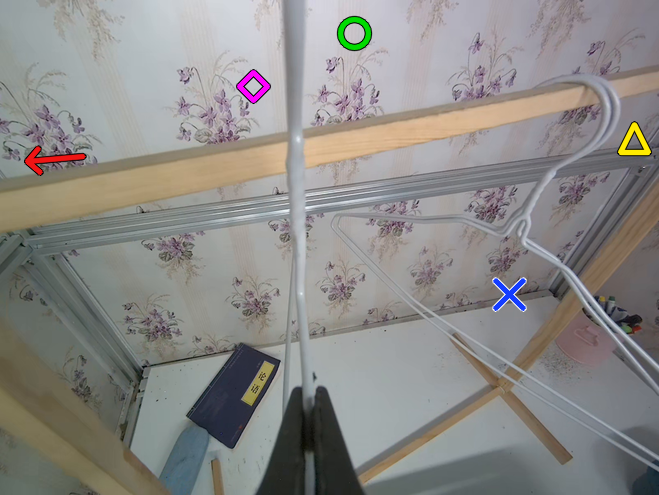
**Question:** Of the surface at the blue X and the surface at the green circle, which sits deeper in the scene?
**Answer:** the surface at the blue X

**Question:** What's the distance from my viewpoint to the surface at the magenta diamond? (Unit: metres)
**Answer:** 0.399 m

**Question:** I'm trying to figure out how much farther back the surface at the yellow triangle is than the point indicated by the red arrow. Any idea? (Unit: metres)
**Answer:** 0.259 m

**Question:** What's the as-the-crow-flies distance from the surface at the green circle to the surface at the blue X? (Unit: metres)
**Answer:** 0.808 m

